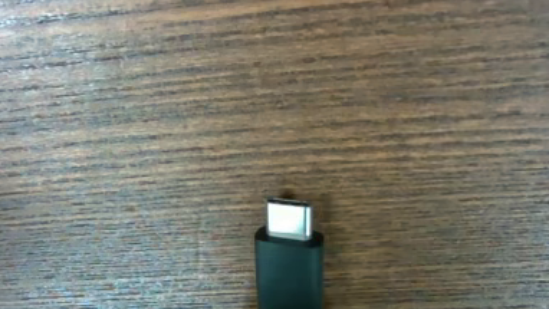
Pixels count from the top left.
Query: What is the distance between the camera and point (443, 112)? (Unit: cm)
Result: ~8 centimetres
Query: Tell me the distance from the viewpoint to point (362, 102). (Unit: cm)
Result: ~8 centimetres
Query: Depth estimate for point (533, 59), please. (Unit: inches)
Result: ~3 inches
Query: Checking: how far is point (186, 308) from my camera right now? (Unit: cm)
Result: ~9 centimetres
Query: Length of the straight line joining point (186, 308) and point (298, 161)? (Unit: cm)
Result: ~4 centimetres
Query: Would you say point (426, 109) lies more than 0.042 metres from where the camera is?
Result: yes
